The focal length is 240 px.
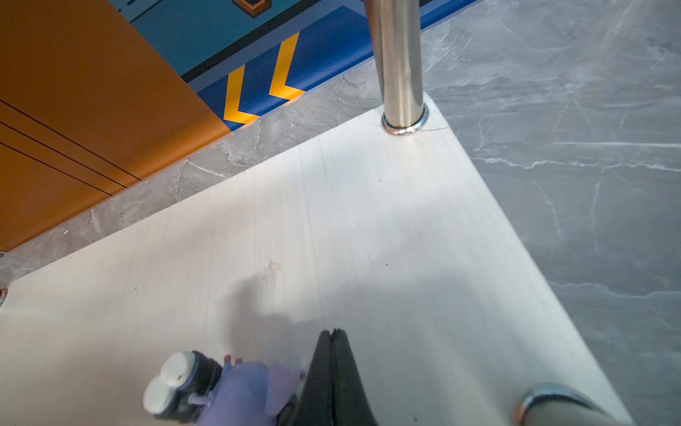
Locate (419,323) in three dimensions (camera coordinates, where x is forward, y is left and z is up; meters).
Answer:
(0.112, -0.041, -0.050)

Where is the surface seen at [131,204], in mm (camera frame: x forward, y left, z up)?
(373, 315, 5)

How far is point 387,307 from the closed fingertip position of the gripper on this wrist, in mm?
37

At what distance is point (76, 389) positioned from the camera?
0.172m

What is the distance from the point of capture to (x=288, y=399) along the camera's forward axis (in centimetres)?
9.7

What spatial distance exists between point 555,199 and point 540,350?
0.395ft

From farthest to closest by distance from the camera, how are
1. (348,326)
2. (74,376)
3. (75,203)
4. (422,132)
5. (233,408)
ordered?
(75,203) > (74,376) > (422,132) > (348,326) > (233,408)

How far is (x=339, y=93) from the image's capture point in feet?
0.993

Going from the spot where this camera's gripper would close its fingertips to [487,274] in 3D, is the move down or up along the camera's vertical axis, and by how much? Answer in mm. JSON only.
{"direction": "up", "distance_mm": 22}

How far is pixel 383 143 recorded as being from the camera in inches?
6.36

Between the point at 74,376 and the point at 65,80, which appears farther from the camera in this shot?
the point at 65,80

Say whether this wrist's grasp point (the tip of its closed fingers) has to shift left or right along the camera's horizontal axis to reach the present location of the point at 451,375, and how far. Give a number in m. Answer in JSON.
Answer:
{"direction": "right", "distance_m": 0.049}

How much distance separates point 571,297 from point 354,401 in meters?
0.160

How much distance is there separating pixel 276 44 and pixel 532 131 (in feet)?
0.974

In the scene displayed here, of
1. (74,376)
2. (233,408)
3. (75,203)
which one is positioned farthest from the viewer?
(75,203)

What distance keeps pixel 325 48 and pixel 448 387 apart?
0.358 m

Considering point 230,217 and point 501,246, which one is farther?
point 230,217

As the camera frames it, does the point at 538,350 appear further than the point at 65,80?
No

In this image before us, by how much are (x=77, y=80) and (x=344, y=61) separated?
34.1 centimetres

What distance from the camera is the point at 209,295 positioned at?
16.3 centimetres

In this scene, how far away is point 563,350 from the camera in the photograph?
0.092 m

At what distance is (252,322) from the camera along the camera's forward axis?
5.64 inches

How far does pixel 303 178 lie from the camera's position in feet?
0.575

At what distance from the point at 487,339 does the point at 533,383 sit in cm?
1.8

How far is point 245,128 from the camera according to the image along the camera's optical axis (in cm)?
34.7

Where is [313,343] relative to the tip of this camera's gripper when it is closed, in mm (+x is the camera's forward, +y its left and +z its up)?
(31, 11, -16)

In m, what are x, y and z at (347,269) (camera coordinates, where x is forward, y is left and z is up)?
(0.136, -0.008, -0.033)
